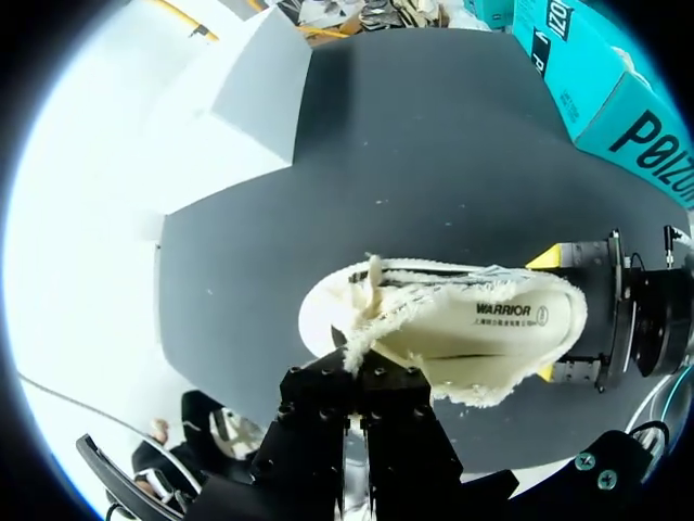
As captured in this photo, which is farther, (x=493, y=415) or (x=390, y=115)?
(x=390, y=115)

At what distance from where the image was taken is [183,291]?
345 millimetres

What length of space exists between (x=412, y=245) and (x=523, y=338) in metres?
0.136

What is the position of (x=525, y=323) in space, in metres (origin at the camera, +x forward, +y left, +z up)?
(0.152, -0.143, -0.047)

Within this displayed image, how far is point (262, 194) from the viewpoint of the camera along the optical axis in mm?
282

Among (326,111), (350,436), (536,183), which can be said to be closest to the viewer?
(536,183)

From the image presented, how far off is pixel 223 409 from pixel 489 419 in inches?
72.94

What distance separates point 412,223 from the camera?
0.711ft

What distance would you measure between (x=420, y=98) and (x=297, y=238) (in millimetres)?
232

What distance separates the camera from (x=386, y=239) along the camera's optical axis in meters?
0.224

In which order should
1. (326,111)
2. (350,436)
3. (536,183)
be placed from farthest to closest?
(326,111) > (350,436) > (536,183)

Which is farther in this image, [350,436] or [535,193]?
[350,436]

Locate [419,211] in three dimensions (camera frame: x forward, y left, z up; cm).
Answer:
(21.5, -6.1, 5.6)

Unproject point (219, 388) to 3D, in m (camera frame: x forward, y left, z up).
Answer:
(0.306, 0.240, -0.208)

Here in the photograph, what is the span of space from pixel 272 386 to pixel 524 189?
383 mm

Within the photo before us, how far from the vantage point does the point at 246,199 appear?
29.2 cm

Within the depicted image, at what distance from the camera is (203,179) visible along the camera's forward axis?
0.265 metres

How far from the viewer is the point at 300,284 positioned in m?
0.254

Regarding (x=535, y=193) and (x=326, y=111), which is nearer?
(x=535, y=193)

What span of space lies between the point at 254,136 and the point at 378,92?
169 mm

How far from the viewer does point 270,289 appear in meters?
0.269

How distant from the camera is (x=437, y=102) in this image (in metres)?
0.210

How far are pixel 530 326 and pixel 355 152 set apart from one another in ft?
0.832
